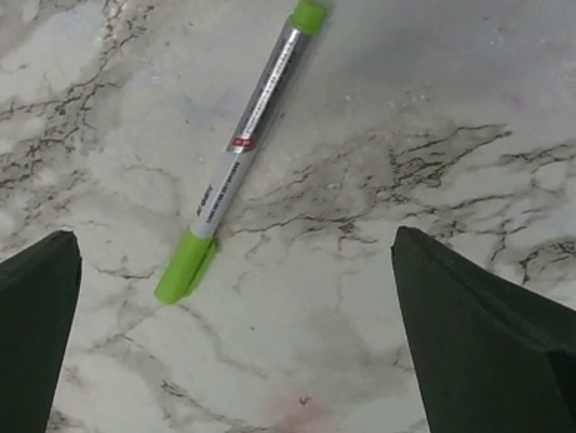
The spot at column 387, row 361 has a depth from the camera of 250 mm.
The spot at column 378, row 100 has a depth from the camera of 193 mm.
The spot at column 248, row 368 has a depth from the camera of 275 mm.
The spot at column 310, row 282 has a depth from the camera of 240 mm.
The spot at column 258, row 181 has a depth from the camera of 222 mm.
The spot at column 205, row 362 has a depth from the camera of 281 mm.
